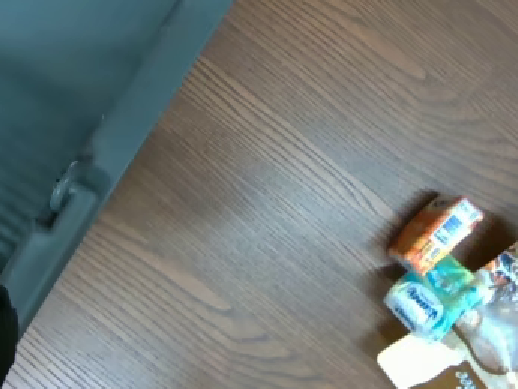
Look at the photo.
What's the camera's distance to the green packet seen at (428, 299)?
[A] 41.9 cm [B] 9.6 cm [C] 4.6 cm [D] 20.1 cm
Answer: [A]
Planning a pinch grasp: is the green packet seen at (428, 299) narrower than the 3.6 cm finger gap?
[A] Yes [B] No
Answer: [B]
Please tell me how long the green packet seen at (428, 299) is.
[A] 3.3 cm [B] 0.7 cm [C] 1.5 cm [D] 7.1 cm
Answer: [D]
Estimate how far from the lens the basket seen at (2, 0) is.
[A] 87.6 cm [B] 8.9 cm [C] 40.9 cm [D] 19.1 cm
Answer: [C]
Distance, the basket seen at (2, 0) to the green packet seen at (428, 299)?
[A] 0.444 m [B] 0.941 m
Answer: [A]
